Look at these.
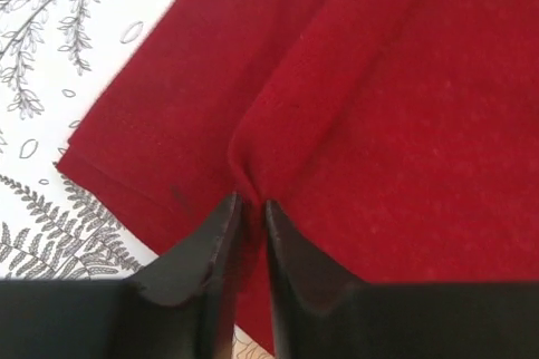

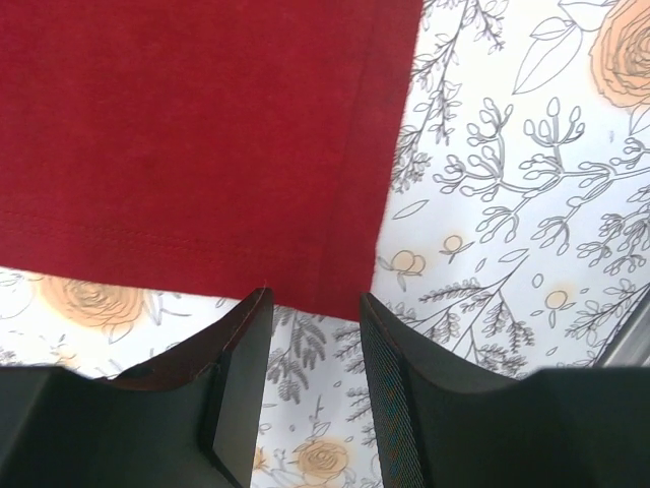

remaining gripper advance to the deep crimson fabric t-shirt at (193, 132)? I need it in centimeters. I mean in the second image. approx. 4 cm
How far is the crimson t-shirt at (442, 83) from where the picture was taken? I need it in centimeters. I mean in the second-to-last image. approx. 16 cm
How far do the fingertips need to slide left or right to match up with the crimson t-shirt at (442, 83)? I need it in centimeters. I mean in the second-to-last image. right 7 cm
